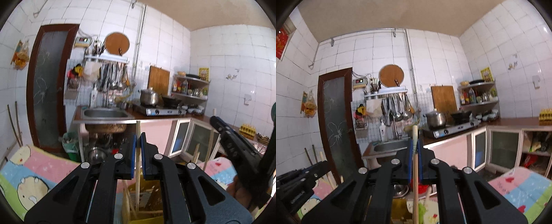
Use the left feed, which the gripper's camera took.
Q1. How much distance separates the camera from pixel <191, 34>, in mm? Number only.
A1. 1889

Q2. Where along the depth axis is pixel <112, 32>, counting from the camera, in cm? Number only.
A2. 118.3

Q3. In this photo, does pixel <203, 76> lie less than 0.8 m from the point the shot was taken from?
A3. No.

